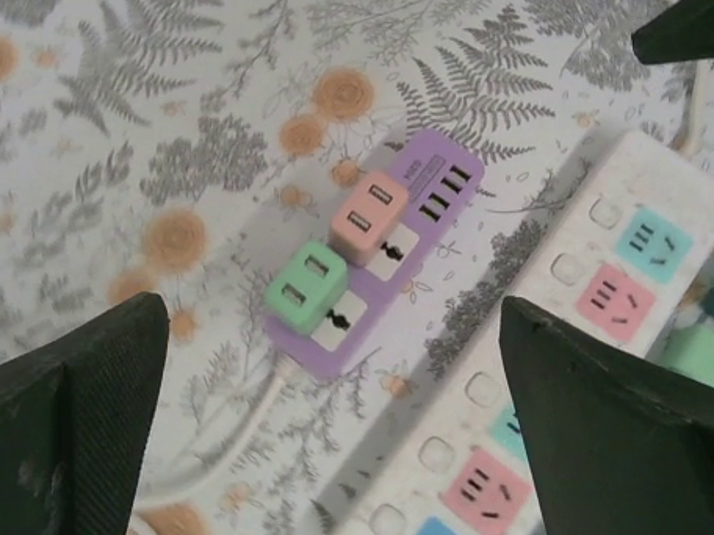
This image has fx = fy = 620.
Of the plug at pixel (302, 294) and the purple socket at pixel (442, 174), the object closer to the gripper's fingertips is the plug.
In the image, the white socket strip is, relative to the purple socket, on the right.
